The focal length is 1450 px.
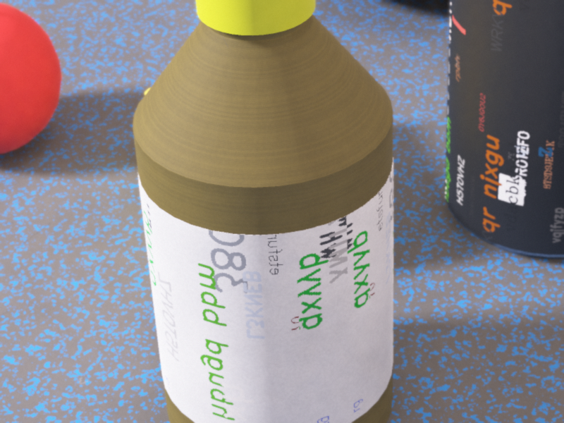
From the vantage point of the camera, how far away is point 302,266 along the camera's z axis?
0.371 metres

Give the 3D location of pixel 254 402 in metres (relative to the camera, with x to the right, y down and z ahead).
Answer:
(-0.007, 0.052, 0.397)

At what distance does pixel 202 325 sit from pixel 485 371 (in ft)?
0.346

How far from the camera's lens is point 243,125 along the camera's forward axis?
356mm

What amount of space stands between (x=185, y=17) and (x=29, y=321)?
8.45 inches

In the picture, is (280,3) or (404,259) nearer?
(280,3)

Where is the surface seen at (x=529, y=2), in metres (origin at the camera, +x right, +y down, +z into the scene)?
(0.075, -0.063, 0.436)

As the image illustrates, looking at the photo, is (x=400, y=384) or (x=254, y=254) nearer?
(x=254, y=254)

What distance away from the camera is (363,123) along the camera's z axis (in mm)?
366

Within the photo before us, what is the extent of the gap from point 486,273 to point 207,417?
12.6 centimetres

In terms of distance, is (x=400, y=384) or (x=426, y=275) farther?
(x=426, y=275)

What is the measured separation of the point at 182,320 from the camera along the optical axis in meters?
0.392

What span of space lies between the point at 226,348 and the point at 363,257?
0.044 meters

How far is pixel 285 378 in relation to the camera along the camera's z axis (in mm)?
392

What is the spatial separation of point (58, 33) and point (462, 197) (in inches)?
9.01

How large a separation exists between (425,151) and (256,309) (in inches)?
7.48

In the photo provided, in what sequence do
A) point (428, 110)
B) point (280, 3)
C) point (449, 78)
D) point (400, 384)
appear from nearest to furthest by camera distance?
point (280, 3) < point (400, 384) < point (449, 78) < point (428, 110)

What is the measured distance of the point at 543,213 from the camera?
477 millimetres

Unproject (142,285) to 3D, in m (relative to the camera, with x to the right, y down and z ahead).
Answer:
(-0.047, 0.025, 0.490)

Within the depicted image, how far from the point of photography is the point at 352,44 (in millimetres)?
621

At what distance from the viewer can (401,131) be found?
0.563 meters

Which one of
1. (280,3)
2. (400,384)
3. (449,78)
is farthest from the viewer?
(449,78)

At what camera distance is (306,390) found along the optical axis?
15.57 inches
